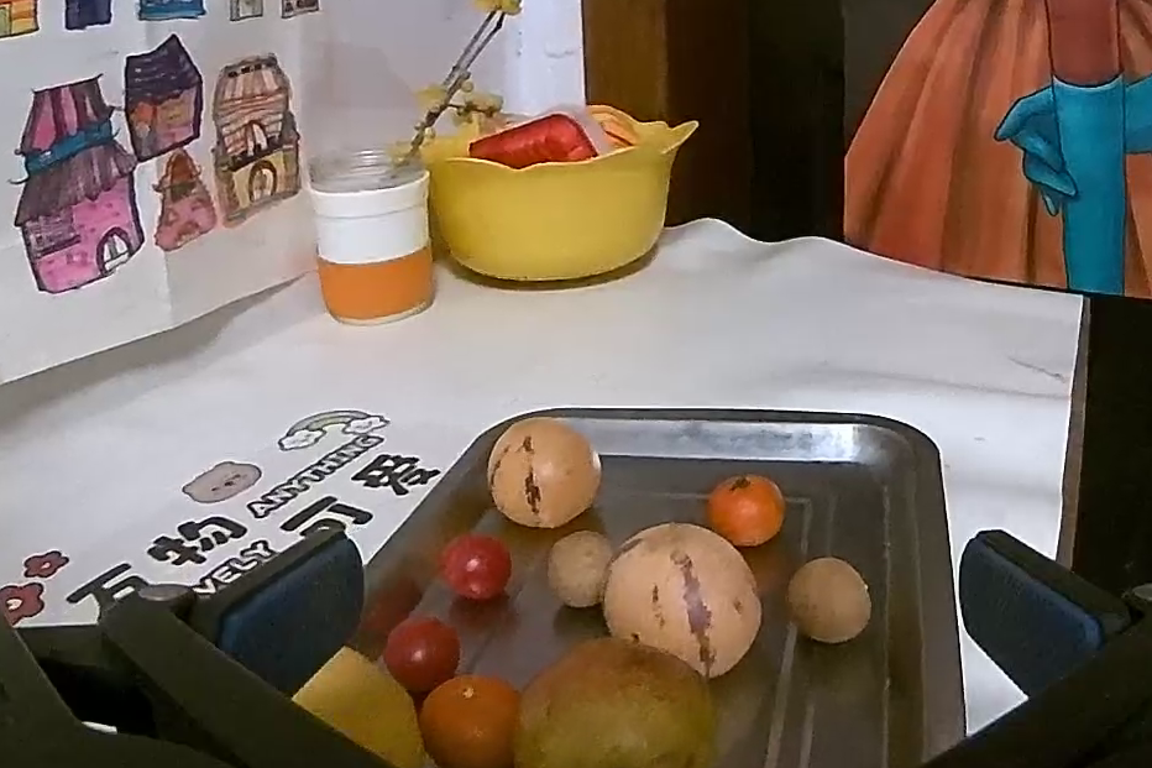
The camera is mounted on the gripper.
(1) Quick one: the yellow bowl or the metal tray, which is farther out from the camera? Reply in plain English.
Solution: The more distant is the yellow bowl.
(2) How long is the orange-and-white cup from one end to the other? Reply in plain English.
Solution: It measures roughly 11.3 cm.
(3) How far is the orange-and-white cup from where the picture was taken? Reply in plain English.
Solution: 56.7 cm or so.
